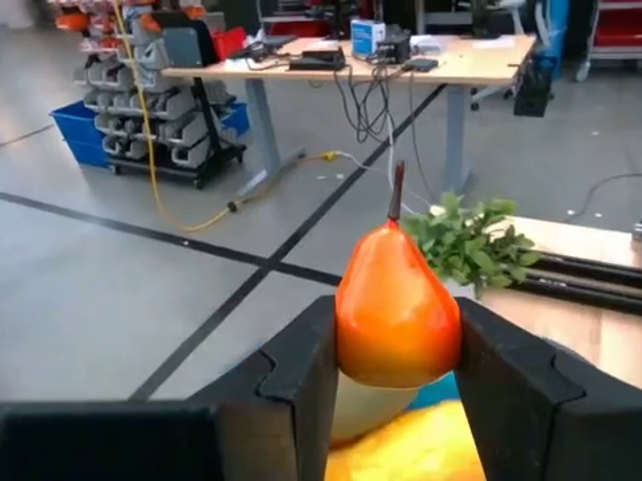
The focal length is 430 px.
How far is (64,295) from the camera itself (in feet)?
7.100

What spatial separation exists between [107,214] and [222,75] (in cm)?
120.1

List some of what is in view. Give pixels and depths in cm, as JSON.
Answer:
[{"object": "small orange pear-shaped fruit", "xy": [395, 307], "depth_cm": 9.0}]

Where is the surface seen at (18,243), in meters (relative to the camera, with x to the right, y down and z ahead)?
(-1.736, 0.020, 2.625)

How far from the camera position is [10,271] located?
240.2 cm

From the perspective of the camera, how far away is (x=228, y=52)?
7.723 feet

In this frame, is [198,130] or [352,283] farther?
[198,130]

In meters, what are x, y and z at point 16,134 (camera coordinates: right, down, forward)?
(-2.630, -0.923, 3.969)

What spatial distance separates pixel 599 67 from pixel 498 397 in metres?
4.942

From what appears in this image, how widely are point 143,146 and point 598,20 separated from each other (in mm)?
3811

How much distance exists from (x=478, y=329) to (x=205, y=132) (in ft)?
9.791

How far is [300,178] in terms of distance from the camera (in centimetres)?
285.0

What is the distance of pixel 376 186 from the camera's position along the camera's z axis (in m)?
2.633

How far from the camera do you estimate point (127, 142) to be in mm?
3002

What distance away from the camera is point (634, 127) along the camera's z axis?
9.271 ft

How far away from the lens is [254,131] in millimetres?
2840

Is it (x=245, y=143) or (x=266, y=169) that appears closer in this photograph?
(x=266, y=169)

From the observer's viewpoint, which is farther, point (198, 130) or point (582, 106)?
point (582, 106)
